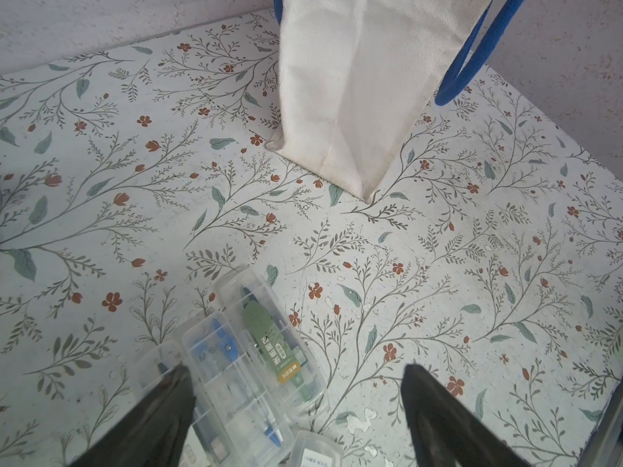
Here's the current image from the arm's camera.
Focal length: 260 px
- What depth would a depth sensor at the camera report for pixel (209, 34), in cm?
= 40.5
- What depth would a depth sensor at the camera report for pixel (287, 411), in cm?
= 22.3
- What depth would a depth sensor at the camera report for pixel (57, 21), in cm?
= 33.4
